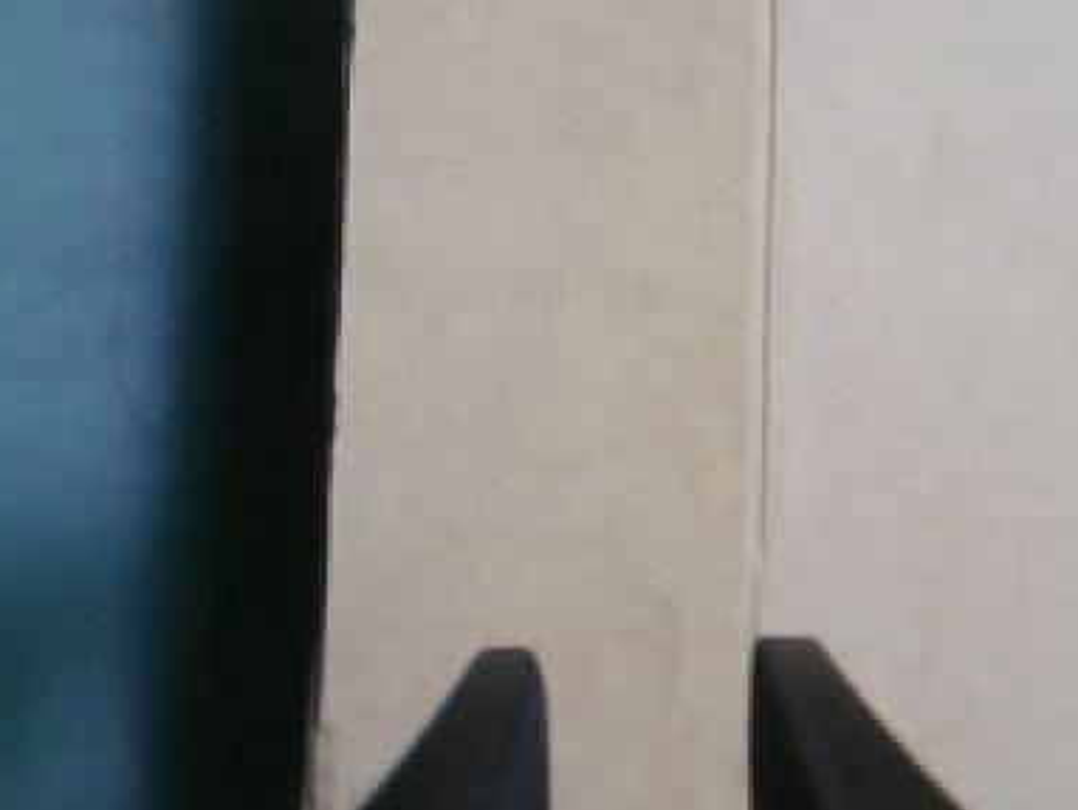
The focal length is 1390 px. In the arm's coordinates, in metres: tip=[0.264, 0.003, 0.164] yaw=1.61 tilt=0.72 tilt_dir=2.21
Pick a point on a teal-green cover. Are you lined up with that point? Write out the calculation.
Teal-green cover: at (1, 337)
Spot straight below the gripper: (244, 621)
Offset right in the picture ≈ -0.031 m
Offset up in the picture ≈ 0.040 m
Picture right, in the arm's axes = (cos(yaw), sin(yaw)) = (cos(1.61), sin(1.61)) = (-0.039, 0.999)
Picture up, in the arm's axes = (-sin(yaw), cos(yaw)) = (-0.999, -0.039)
Move = offset right × picture right + offset up × picture up = -0.031 × (-0.039, 0.999) + 0.040 × (-0.999, -0.039) = (-0.039, -0.033) m
Target = tip + move = (0.264, 0.003) + (-0.039, -0.033) = (0.225, -0.030) m
Length of the move = √((-0.039)² + (-0.033)²) = 0.051 m
Lined up (within 0.02 m)? 0.051 ≥ 0.02, so no
